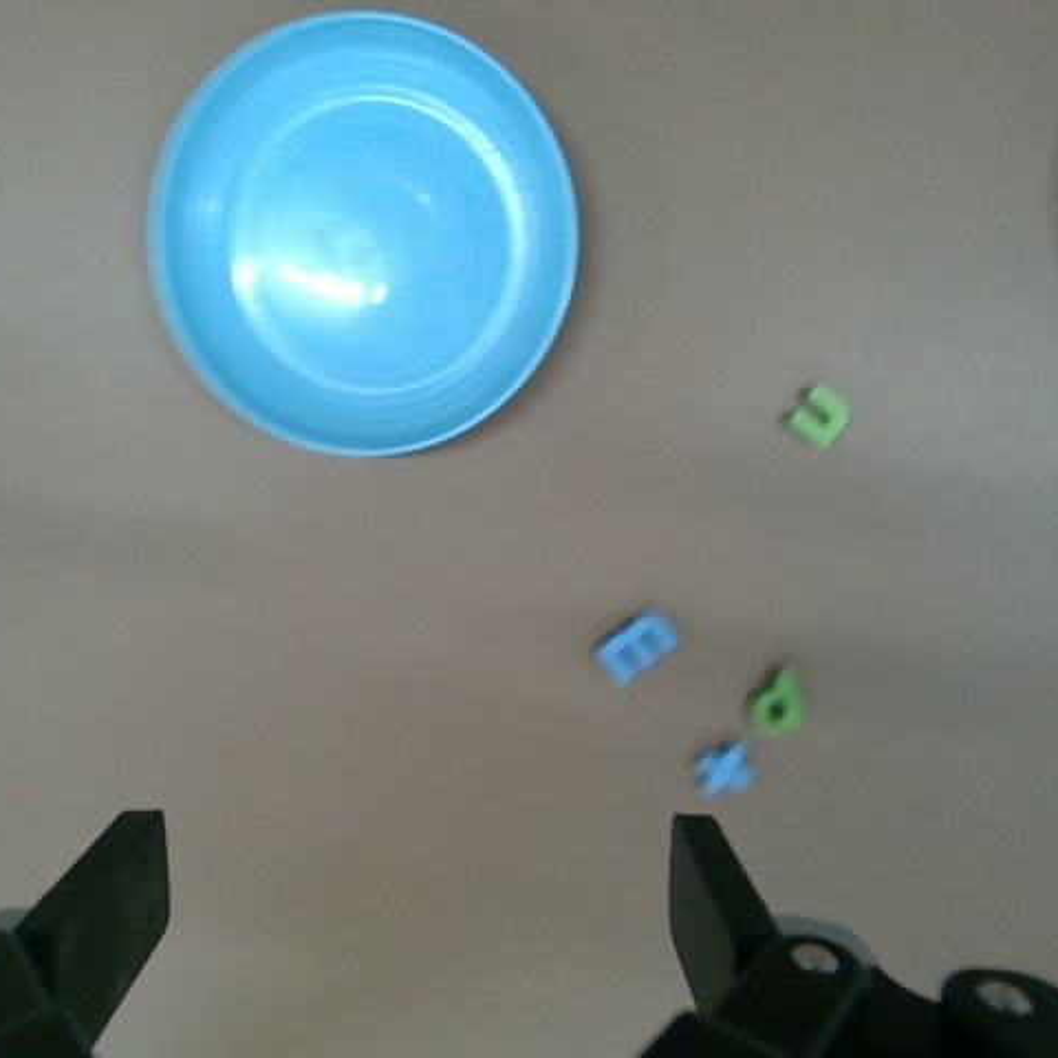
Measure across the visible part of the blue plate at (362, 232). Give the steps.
Actual size ≈ 20.1 cm
Opposite edges: (148, 233), (580, 233)
Apparent size = 580 - 148 = 432 px
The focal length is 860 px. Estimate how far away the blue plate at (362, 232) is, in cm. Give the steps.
Depth = focal length × actual size / apparent size = 860 × 20.1 / 432 = 40.0 cm
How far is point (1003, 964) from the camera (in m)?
0.49
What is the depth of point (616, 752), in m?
0.47
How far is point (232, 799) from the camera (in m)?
0.48
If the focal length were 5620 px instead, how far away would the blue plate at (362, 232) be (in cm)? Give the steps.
Depth = focal length × actual size / apparent size = 5620 × 20.1 / 432 = 261.5 cm
